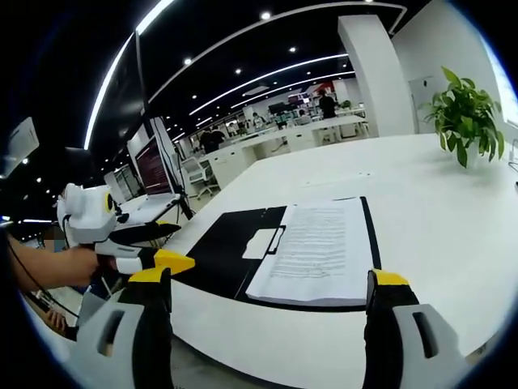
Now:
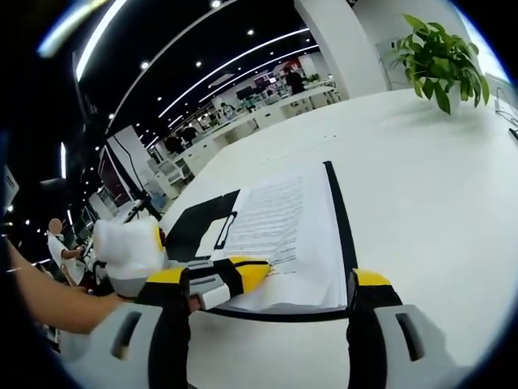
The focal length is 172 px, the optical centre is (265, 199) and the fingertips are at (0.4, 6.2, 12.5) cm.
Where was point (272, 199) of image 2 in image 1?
[316, 220]
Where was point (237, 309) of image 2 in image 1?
[285, 300]
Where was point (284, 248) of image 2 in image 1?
[331, 258]
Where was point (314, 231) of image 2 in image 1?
[354, 249]
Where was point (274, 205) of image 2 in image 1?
[319, 225]
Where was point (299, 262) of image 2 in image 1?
[344, 270]
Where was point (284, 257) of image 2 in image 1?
[332, 265]
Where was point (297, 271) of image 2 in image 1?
[343, 275]
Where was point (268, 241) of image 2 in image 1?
[316, 252]
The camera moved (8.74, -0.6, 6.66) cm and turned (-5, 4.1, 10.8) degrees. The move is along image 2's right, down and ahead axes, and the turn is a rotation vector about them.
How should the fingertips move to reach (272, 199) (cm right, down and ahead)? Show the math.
In image 1: (316, 220)
Lens distortion: too large to triangulate
Estimated depth ≈ 33.1 cm
Right of the camera = (x - centre x) * depth / focal length = (272 - 265) * 33.1 / 172 = 1.3 cm
Down from the camera = (y - centre y) * depth / focal length = (199 - 199) * 33.1 / 172 = 0.0 cm
Offset = (right, down, depth) - fingertips = (1.3, 0.0, 33.1) - (0.4, 6.2, 12.5) = (0.9, -6.2, 20.6) cm
If I closed now, would that point be between the fingertips? no
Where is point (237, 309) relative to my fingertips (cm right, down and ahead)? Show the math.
In image 1: (285, 300)
Lens distortion: too large to triangulate
Estimated depth ≈ 17.9 cm
Right of the camera ≈ -3.5 cm
Down from the camera ≈ 13.6 cm
Offset = (right, down, depth) - fingertips = (-3.5, 13.6, 17.9) - (0.4, 6.2, 12.5) = (-3.9, 7.4, 5.4) cm
If I closed now, would that point be between the fingertips? no
